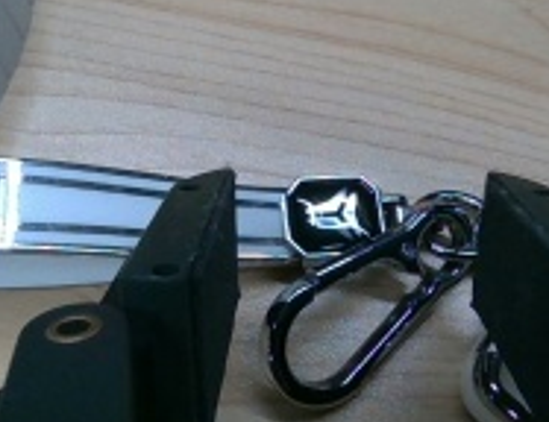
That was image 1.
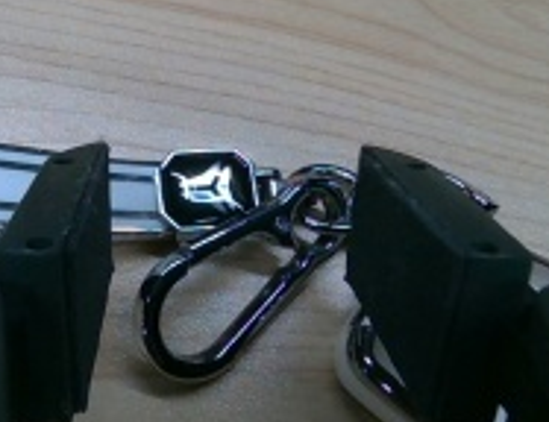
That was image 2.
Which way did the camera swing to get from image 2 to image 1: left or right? left
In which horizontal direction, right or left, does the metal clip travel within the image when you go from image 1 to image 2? left
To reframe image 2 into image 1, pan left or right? left
